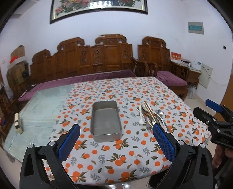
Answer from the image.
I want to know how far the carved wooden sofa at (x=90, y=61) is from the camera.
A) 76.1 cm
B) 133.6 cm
B
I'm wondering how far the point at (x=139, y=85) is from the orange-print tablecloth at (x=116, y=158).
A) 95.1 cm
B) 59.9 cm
B
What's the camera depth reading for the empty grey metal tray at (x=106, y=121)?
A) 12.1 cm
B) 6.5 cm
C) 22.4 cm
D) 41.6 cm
D
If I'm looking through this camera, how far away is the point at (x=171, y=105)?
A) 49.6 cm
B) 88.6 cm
A
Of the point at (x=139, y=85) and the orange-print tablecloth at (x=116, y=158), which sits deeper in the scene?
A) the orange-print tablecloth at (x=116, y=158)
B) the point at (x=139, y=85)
B
